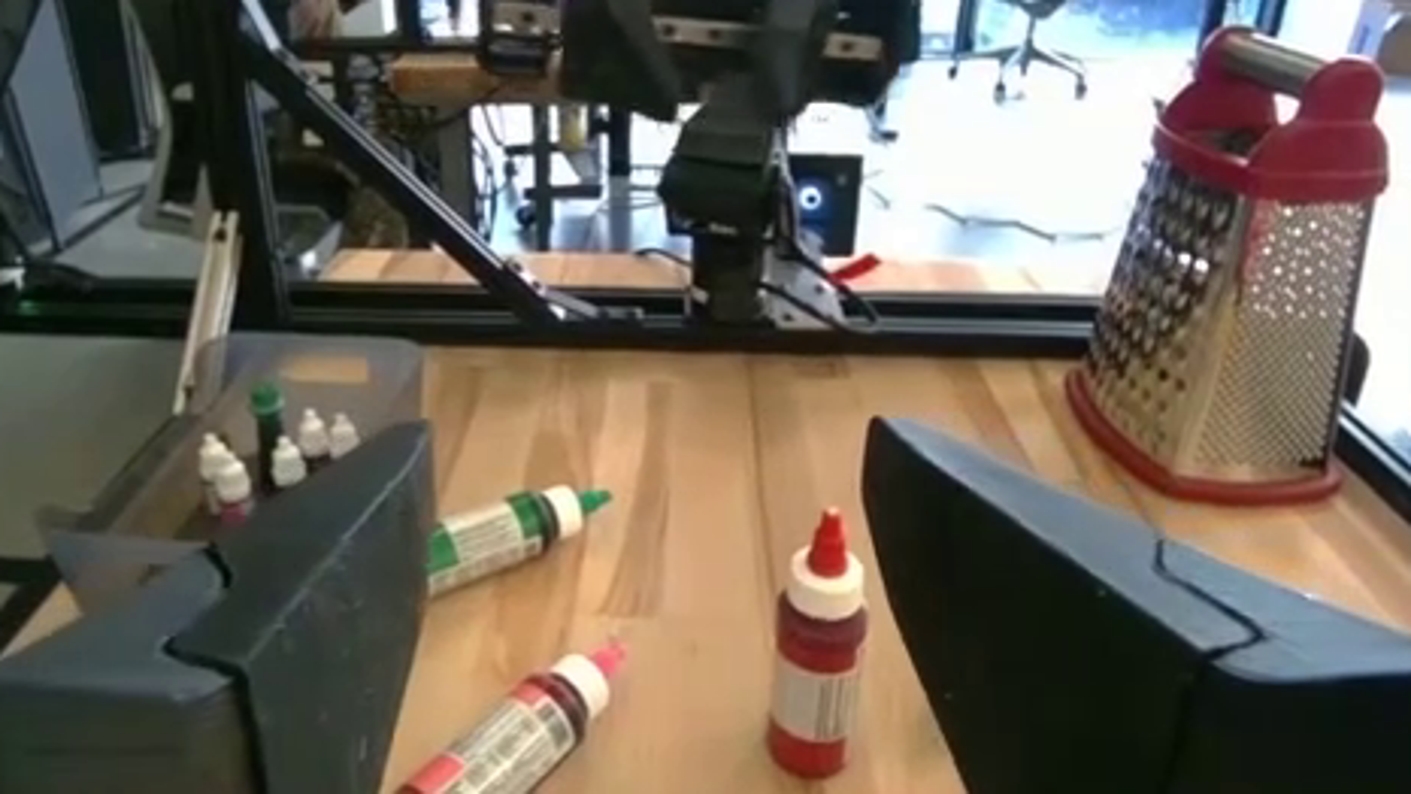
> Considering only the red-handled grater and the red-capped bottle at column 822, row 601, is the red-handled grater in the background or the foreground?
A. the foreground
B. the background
B
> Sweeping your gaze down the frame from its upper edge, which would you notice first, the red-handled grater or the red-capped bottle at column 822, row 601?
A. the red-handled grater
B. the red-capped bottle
A
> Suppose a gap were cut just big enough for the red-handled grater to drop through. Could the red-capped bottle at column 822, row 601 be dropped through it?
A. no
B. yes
B
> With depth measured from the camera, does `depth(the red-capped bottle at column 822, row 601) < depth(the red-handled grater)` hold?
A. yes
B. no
A
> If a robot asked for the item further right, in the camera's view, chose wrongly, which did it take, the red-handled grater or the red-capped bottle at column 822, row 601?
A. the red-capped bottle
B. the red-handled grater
A
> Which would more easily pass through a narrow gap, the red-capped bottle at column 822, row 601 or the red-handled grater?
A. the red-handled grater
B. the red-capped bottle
B
